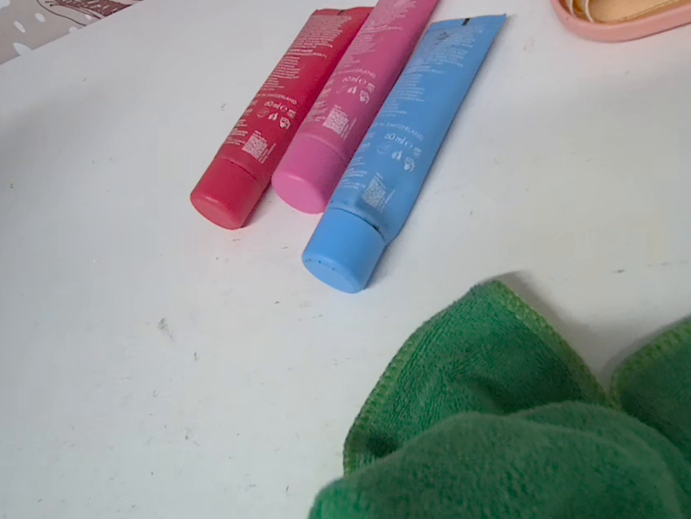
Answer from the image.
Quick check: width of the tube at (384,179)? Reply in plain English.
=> Just about 3.0 centimetres.
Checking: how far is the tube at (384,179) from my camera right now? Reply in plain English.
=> 22.5 centimetres or so.
